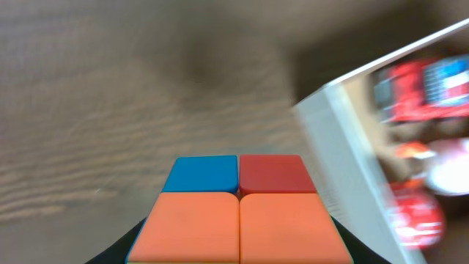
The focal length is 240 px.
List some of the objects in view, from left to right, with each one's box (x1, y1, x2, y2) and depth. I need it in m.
- white box: [296, 18, 469, 263]; 0.204 m
- red and blue package: [374, 56, 469, 122]; 0.212 m
- red round object: [391, 185, 446, 249]; 0.203 m
- white and orange object: [395, 138, 469, 196]; 0.221 m

